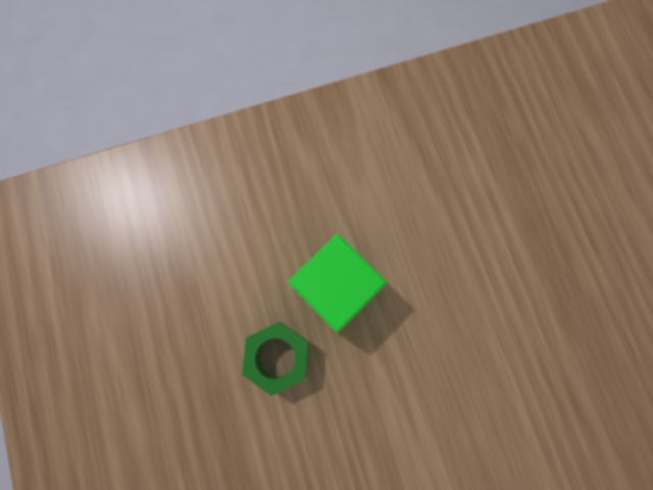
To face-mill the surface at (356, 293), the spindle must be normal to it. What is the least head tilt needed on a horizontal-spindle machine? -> 90°.
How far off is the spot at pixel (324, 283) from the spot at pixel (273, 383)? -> 7 cm.
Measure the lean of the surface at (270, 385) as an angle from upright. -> 90°.
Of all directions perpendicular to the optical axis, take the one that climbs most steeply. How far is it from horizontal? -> 11°.
